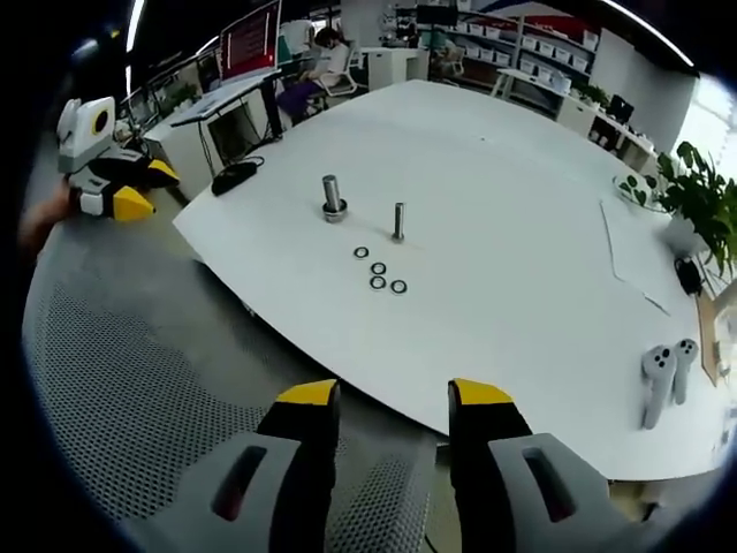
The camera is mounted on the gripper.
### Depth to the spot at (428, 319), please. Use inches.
10.0 inches or so.

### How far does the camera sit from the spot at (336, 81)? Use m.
1.744 meters.

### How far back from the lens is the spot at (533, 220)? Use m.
Around 0.336 meters.

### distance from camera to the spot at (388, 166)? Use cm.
It's roughly 41.3 centimeters from the lens.

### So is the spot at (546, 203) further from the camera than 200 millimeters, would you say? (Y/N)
Y

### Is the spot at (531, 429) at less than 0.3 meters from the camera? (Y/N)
Y

